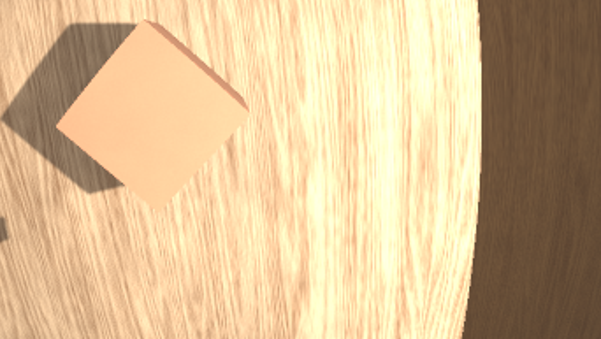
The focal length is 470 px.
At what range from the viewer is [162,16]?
19.1cm

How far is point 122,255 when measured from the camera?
0.711 feet

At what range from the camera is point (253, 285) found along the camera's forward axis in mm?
233

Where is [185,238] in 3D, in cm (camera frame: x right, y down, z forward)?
(-5.5, 3.3, 22.0)

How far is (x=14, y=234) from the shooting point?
0.204 meters

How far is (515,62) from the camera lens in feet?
3.661

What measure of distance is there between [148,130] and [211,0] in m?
0.072

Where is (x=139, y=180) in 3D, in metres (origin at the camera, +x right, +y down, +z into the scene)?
(-0.057, 0.003, 0.160)

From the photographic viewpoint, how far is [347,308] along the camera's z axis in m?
0.246

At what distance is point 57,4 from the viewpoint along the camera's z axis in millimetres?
180

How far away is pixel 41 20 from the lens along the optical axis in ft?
0.592

